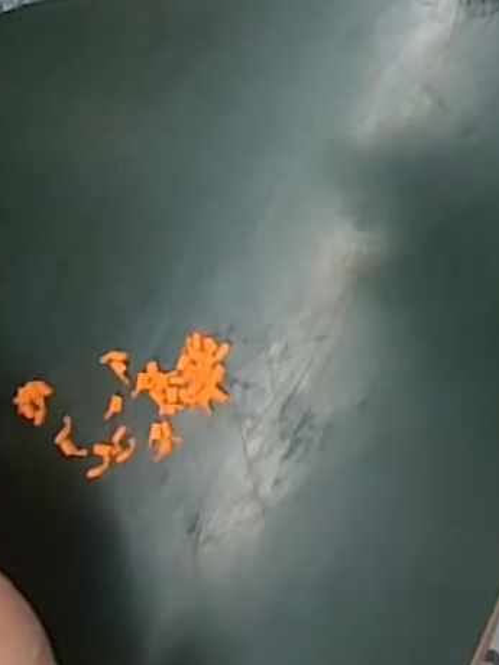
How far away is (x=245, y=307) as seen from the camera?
439 mm

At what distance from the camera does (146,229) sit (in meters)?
0.394

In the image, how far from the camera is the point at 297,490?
0.448m

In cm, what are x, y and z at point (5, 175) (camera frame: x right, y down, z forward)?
(-8.9, -5.8, 30.9)

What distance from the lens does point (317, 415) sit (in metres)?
0.462

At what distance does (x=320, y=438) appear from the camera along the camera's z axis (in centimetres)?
46.2

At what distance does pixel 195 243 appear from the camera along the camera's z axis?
1.373ft

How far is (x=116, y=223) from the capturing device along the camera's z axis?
37.6 centimetres

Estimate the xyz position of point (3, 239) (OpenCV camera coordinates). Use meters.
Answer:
(-0.088, -0.035, 0.309)

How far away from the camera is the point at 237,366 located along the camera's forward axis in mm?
435

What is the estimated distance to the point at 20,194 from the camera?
0.317 meters

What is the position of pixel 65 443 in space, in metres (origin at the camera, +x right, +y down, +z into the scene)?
(-0.062, 0.036, 0.305)
